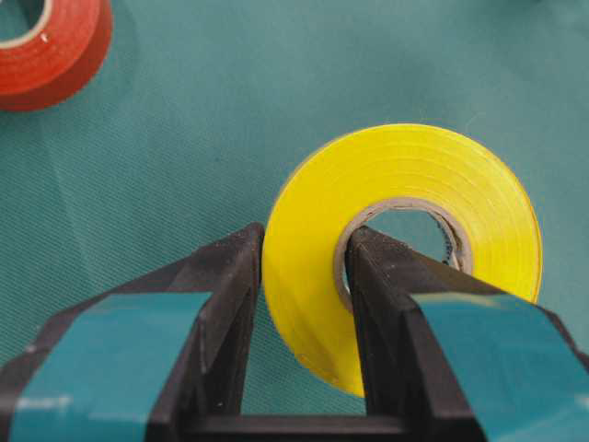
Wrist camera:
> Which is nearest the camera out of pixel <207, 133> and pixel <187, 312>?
pixel <187, 312>
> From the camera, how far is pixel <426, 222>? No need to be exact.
237 millimeters
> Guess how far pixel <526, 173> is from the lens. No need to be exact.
242 millimeters
